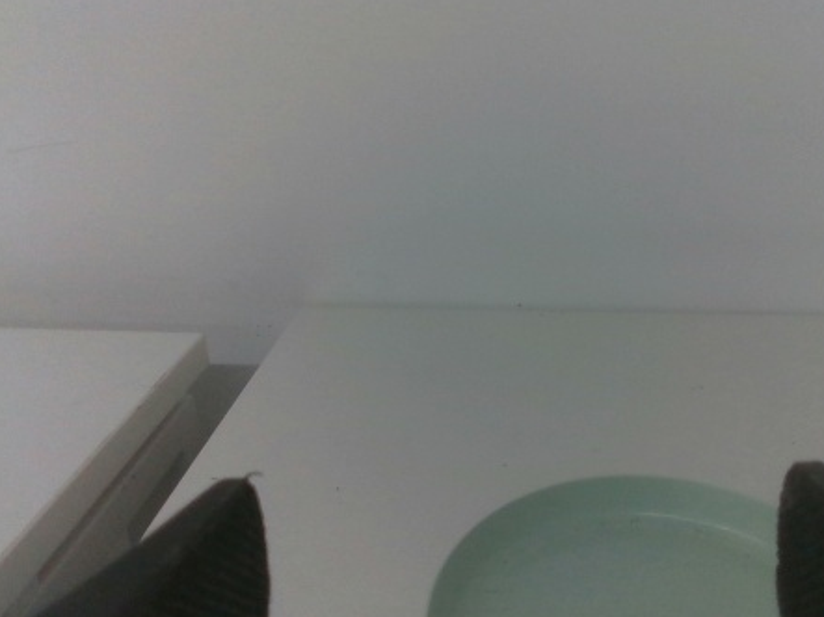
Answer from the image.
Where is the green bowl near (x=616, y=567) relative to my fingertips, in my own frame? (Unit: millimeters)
right: 52 millimeters, then down: 171 millimeters, then forward: 216 millimeters
